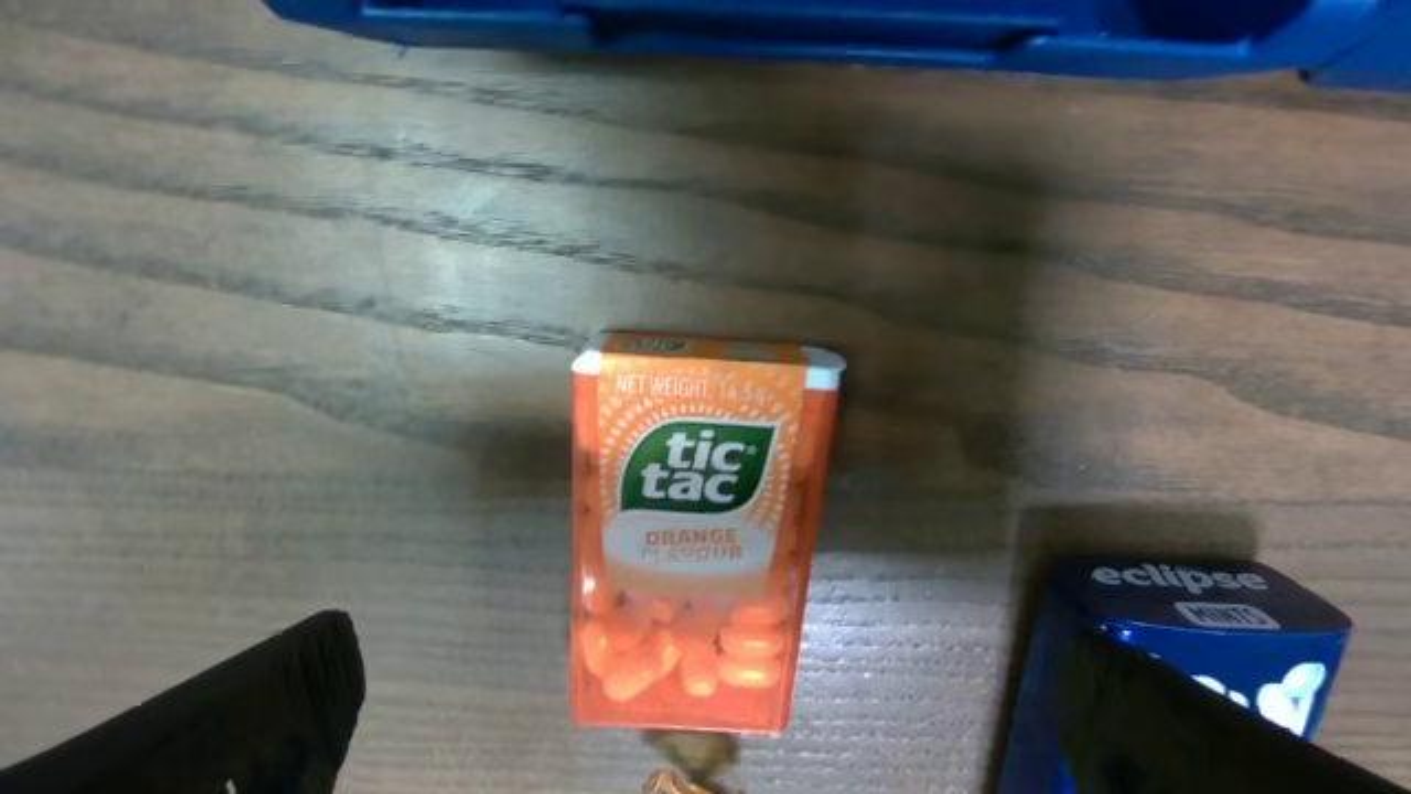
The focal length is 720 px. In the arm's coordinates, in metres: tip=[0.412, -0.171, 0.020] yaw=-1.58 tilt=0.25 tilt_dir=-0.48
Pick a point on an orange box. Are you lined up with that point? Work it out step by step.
Orange box: pixel (704, 561)
Where the gripper would land: (687, 599)
Offset right in the picture ≈ 0.002 m
Offset up in the picture ≈ 0.007 m
Picture right, in the arm's axes = (cos(yaw), sin(yaw)) = (cos(-1.58), sin(-1.58)) = (-0.009, -1.000)
Picture up, in the arm's axes = (-sin(yaw), cos(yaw)) = (1.000, -0.009)
Move = offset right * picture right + offset up * picture up = 0.002 * (-0.009, -1.000) + 0.007 * (1.000, -0.009) = (0.007, -0.002) m
New position = tip + move = (0.412, -0.171) + (0.007, -0.002) = (0.419, -0.173) m
Distance to move = sqrt(0.007^2 + (-0.002)^2) = 0.007 m
Lined up (within 0.02 m)? 0.007 < 0.02, so yes
